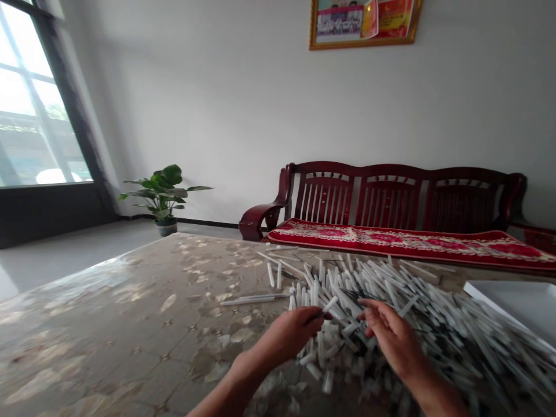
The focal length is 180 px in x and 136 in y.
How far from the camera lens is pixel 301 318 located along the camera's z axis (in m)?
0.298

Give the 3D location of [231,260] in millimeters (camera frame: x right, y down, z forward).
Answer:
(-146, 232, 665)

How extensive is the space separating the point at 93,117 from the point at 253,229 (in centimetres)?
220.5

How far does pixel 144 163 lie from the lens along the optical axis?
207.0 cm

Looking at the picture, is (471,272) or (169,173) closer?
(471,272)

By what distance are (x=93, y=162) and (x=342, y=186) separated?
104.40 inches

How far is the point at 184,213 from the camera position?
1888 mm

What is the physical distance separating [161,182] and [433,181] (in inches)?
92.64

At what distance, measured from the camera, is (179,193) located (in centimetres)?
161.0

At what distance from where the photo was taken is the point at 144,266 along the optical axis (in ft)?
2.192

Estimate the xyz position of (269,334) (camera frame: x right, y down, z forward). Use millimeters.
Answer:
(-10, 255, 292)

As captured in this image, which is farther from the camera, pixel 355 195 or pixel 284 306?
pixel 355 195

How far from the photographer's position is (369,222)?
1.330m

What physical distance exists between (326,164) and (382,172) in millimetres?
440

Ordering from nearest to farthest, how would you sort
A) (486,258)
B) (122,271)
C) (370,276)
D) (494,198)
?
(370,276) → (122,271) → (486,258) → (494,198)

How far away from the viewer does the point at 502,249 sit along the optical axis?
34.71 inches

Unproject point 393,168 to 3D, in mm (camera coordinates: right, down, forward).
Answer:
(886, -409, 1240)

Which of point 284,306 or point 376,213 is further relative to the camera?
point 376,213

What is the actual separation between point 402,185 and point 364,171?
12.73 inches

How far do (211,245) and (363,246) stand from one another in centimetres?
72.6

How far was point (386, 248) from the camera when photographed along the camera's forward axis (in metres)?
0.875

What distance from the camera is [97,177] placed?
2.472 m

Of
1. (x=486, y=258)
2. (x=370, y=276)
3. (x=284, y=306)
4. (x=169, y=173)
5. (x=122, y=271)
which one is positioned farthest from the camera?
(x=169, y=173)
